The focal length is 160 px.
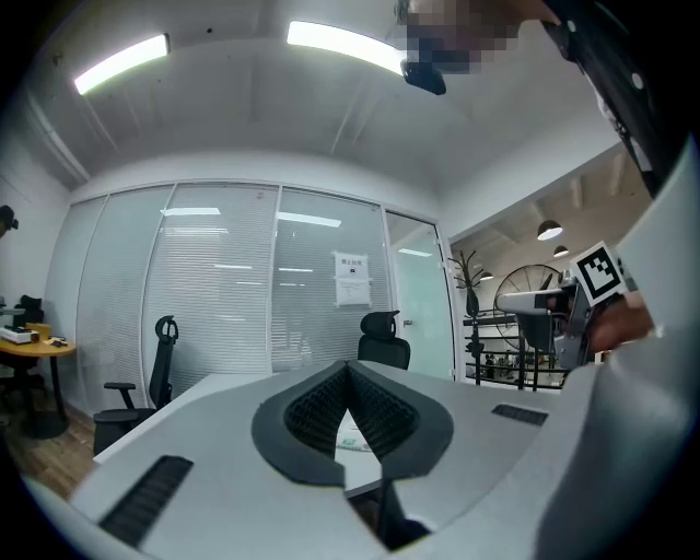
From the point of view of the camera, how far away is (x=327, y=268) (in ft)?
4.508

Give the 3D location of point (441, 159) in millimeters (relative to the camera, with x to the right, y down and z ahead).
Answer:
(1484, -1904, 2065)

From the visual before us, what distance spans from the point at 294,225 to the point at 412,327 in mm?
1513

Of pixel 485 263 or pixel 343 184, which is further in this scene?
pixel 485 263

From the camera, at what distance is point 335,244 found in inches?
57.16

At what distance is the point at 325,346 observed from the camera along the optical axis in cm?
121.9

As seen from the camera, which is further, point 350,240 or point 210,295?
point 350,240

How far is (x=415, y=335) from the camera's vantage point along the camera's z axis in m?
1.609

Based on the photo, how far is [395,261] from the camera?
168.5 centimetres

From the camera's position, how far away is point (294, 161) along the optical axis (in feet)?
4.965

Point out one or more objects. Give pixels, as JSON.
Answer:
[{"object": "pack", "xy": [353, 444]}]

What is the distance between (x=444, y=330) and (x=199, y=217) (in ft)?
9.093

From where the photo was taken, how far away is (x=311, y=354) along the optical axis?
116.8 cm

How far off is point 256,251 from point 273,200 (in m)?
0.515

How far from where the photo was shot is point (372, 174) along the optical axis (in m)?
1.858

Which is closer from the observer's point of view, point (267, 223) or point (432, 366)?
point (267, 223)

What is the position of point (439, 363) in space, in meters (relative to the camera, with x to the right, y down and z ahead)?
(1.083, 1.004, 1.682)

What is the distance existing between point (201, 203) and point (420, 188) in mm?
2675
